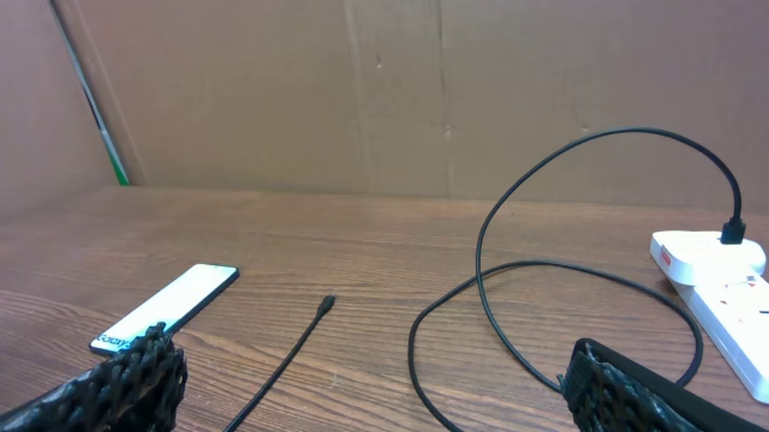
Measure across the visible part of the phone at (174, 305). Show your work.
Real span ≈ 15.7 cm
Edges: (109, 354), (227, 266)
Span in pixels = √((227 − 109)² + (354 − 266)²) = 147 px
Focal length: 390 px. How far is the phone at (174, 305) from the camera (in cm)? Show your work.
Depth = focal length × real span ÷ span in pixels = 390 × 15.7 ÷ 147 = 41.7 cm
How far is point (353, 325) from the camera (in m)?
0.387
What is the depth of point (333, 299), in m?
0.426
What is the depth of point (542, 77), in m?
0.522
